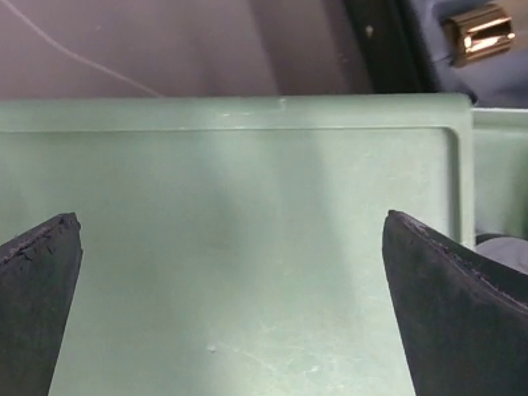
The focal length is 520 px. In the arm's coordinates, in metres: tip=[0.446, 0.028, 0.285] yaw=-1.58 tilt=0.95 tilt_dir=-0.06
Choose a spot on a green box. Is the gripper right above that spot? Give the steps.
Green box: at (206, 265)
Going straight down, the gripper lands at: (223, 219)
Gap right in the picture ≈ -0.007 m
Gap up in the picture ≈ -0.017 m
Picture right, in the arm's axes = (cos(yaw), sin(yaw)) = (cos(-1.58), sin(-1.58)) = (-0.009, -1.000)
Picture up, in the arm's axes = (-sin(yaw), cos(yaw)) = (1.000, -0.009)
Move = gap right × picture right + gap up × picture up = -0.007 × (-0.009, -1.000) + (-0.017) × (1.000, -0.009) = (-0.017, 0.007) m
New position = tip + move = (0.446, 0.028) + (-0.017, 0.007) = (0.429, 0.035) m
Length of the move = √((-0.017)² + 0.007²) = 0.018 m
Lined up (within 0.02 m)? 0.018 < 0.02, so yes
